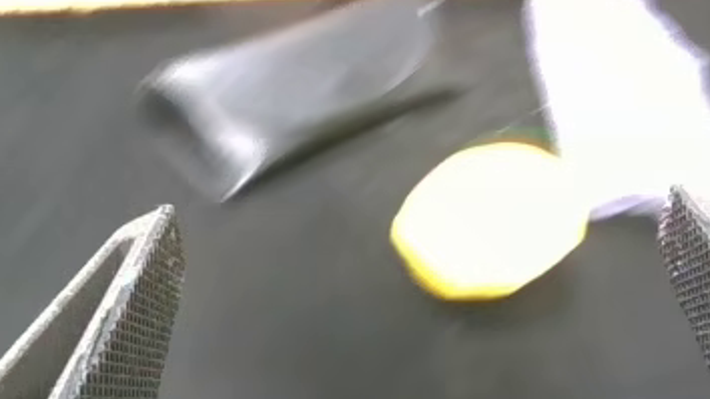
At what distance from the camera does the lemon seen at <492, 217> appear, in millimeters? 279 mm.
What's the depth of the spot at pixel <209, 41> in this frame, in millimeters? 384 mm.
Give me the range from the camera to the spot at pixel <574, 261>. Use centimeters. 32.9 cm.
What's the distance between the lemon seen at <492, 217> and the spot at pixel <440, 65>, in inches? 5.6 in.
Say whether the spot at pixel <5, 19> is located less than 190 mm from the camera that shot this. No.
